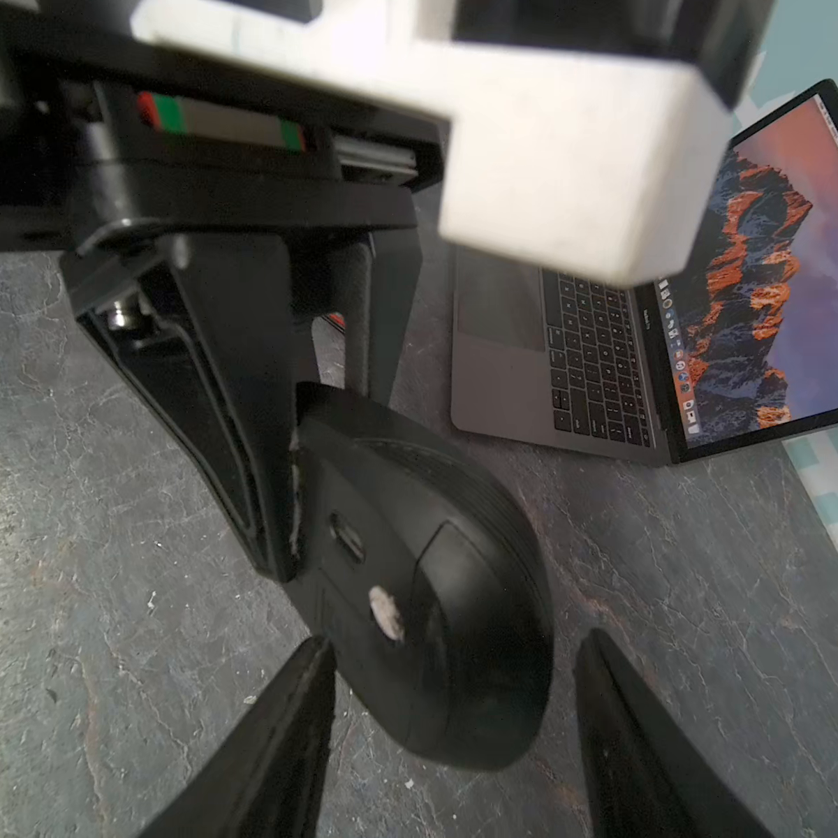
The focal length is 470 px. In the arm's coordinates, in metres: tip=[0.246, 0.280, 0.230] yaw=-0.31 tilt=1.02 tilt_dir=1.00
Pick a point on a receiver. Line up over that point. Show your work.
Receiver: at (348, 542)
Going straight down, the gripper lands at: (457, 673)
Gap right in the image ≈ -0.025 m
Gap up in the image ≈ 0.022 m
Image right, in the arm's axes = (cos(yaw), sin(yaw)) = (cos(-0.31), sin(-0.31)) = (0.952, -0.305)
Image up, in the arm's axes = (-sin(yaw), cos(yaw)) = (0.305, 0.952)
Move = gap right × image right + gap up × image up = -0.025 × (0.952, -0.305) + 0.022 × (0.305, 0.952) = (-0.017, 0.029) m
New position = tip + move = (0.246, 0.280) + (-0.017, 0.029) = (0.229, 0.309) m
Distance to move = √((-0.017)² + 0.029²) = 0.034 m
Lined up before moving (within 0.02 m)? 0.034 ≥ 0.02, so no
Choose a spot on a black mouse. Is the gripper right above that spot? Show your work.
Black mouse: at (449, 581)
Going straight down, the gripper lands at: (457, 673)
Gap right in the image ≈ -0.012 m
Gap up in the image ≈ 0.013 m
Image right, in the arm's axes = (cos(yaw), sin(yaw)) = (cos(-0.31), sin(-0.31)) = (0.952, -0.305)
Image up, in the arm's axes = (-sin(yaw), cos(yaw)) = (0.305, 0.952)
Move = gap right × image right + gap up × image up = -0.012 × (0.952, -0.305) + 0.013 × (0.305, 0.952) = (-0.007, 0.016) m
New position = tip + move = (0.246, 0.280) + (-0.007, 0.016) = (0.239, 0.296) m
Distance to move = √((-0.007)² + 0.016²) = 0.017 m
Lined up (within 0.02 m)? 0.017 < 0.02, so yes
